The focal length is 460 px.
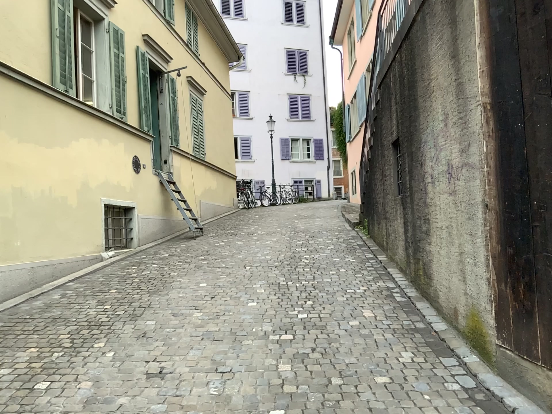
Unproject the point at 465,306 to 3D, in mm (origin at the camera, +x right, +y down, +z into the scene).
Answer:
(1490, 759, 3512)

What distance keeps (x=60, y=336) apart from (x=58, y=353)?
424mm

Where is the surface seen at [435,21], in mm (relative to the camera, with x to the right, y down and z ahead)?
(1426, -1612, 3980)

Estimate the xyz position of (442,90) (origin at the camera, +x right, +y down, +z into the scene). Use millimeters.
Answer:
(1436, -981, 3855)

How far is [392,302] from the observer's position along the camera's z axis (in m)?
4.80

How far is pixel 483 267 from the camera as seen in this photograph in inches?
124

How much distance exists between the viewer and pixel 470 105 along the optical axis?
3.26 metres

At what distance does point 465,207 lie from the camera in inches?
134

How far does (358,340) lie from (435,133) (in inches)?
76.2

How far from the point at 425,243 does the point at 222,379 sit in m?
2.51

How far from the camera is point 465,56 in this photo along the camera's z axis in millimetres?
3289

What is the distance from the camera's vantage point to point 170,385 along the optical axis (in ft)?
10.1

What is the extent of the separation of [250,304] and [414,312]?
1661mm

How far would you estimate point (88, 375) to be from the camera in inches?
127

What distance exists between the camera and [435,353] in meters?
3.50

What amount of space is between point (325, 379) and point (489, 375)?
1.09 meters

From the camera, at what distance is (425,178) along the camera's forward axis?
14.8 feet
